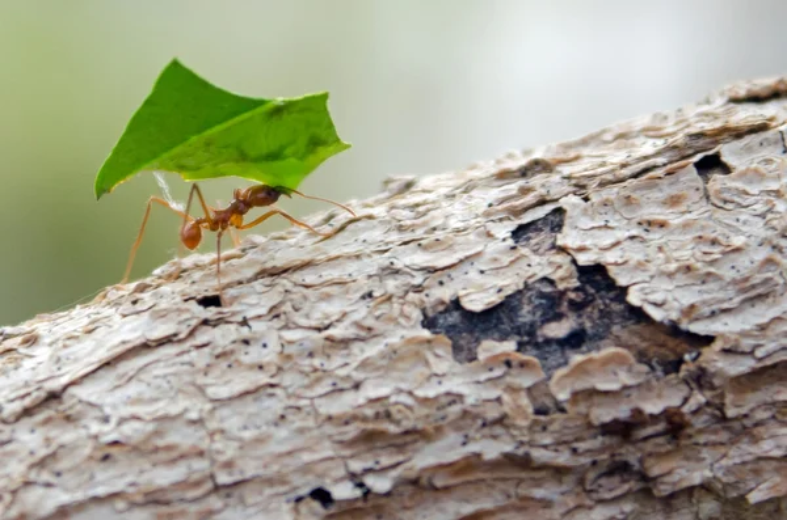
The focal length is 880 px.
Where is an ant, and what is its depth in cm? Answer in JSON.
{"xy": [226, 218], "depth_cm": 6.9}
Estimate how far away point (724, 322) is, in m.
0.049
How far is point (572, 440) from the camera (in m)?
0.048
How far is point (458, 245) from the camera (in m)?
0.055
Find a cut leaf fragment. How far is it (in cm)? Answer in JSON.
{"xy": [222, 134], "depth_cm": 5.3}
